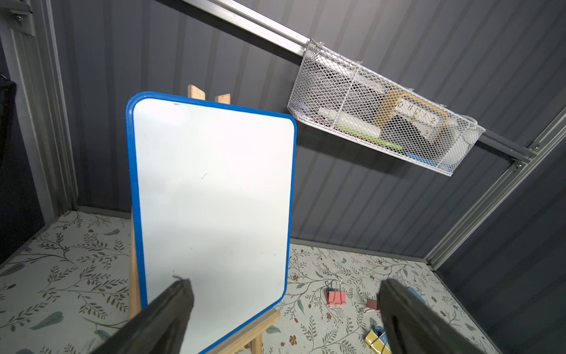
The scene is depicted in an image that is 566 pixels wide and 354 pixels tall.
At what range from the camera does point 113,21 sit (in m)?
0.34

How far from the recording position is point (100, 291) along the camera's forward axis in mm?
348

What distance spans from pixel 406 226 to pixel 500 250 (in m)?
0.27

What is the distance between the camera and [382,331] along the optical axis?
45.4 cm

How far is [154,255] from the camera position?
0.671 ft

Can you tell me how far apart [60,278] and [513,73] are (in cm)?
104.4

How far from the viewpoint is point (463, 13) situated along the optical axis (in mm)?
410

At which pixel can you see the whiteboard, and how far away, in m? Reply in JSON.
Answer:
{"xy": [211, 199], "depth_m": 0.237}

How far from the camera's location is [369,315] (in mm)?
492

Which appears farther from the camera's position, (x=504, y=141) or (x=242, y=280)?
(x=504, y=141)

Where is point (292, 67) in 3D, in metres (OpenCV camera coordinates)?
(0.020, -0.212, 0.413)

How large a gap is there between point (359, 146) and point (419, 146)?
0.15 metres

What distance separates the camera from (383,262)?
2.217 ft

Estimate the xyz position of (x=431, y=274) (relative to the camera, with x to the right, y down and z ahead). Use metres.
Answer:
(0.532, 0.330, 0.712)

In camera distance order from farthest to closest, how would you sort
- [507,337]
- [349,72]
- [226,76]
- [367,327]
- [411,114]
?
[507,337] → [367,327] → [226,76] → [411,114] → [349,72]

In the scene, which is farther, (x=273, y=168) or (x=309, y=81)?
(x=309, y=81)

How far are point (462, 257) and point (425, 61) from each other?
680 millimetres

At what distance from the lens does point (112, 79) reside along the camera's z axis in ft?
1.23
